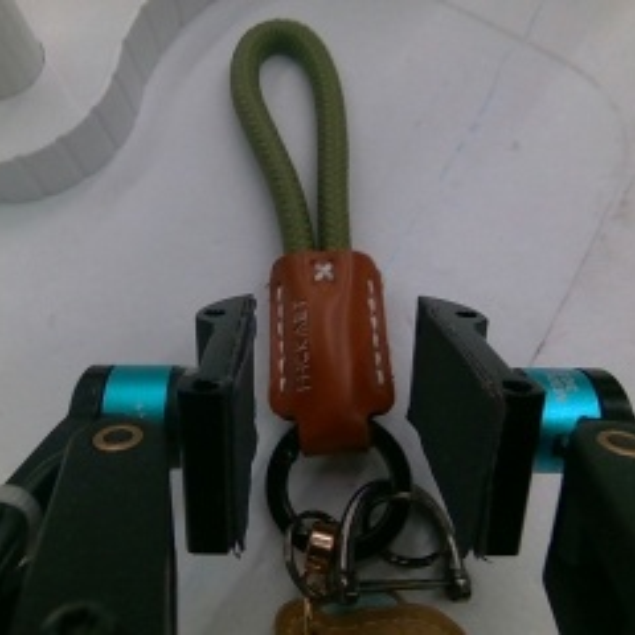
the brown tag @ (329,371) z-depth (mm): 110
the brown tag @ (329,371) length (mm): 40
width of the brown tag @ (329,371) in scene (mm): 22
